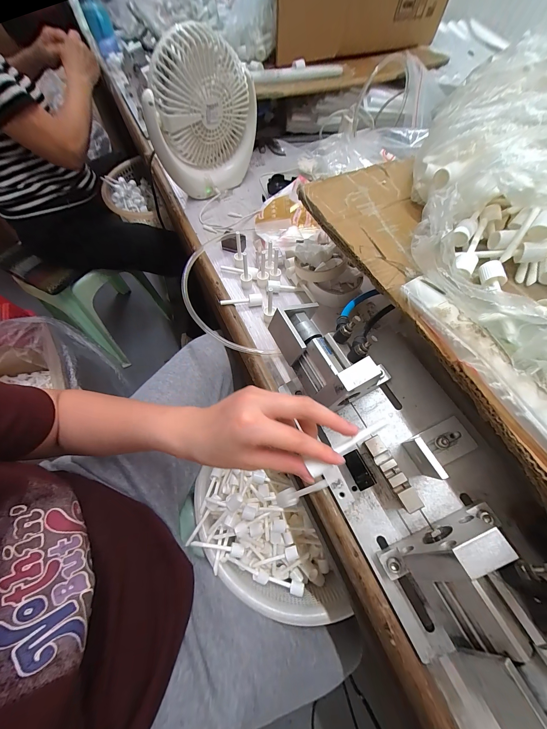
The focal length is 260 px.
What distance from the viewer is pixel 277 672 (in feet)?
1.113

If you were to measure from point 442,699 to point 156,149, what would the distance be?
801mm

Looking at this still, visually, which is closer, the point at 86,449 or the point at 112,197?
the point at 86,449

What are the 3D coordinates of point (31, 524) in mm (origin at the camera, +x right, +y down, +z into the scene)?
(-195, 128, 210)

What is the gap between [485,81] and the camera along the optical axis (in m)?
0.277

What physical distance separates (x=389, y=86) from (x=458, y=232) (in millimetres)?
632

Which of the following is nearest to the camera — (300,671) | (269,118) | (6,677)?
(6,677)

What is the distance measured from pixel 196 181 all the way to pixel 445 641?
72.7 centimetres

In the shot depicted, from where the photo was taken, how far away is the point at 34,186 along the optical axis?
0.618 meters

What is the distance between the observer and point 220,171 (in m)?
0.524

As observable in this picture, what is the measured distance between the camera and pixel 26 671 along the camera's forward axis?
16.2cm

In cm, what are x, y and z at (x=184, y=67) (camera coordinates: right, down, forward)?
(-12.9, -43.0, 37.8)

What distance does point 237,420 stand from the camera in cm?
19.8

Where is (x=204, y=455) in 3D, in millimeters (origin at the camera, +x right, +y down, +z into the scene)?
(-58, 76, 218)

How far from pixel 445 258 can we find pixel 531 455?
0.157 m

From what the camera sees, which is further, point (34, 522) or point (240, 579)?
point (240, 579)

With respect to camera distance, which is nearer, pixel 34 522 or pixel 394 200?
pixel 34 522

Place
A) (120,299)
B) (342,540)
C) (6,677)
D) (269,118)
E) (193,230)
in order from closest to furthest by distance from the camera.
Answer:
(6,677), (342,540), (193,230), (269,118), (120,299)

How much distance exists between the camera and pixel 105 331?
0.959m

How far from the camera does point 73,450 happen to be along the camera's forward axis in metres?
0.298

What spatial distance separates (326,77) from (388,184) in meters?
0.437

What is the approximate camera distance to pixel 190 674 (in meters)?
0.302

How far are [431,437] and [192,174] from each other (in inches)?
23.46
